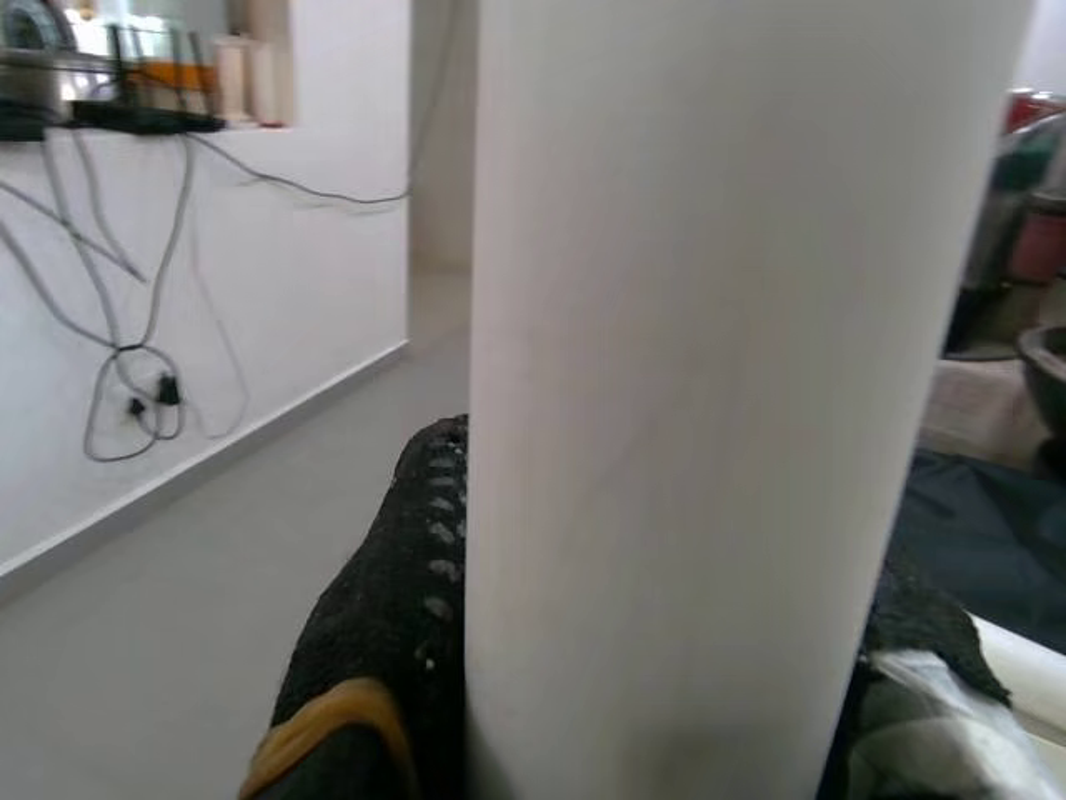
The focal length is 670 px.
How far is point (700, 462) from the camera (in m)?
0.058
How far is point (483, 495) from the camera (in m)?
0.062
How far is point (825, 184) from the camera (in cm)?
5.1
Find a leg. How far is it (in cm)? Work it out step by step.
Position in the image: (718, 400)
Edges: (470, 392), (922, 403)
Span in pixels = √((922 - 470)² + (403 - 392)²) = 452 px
True span ≈ 4.2 cm
Depth = focal length × true span / span in pixels = 670 × 4.2 / 452 = 6.2 cm
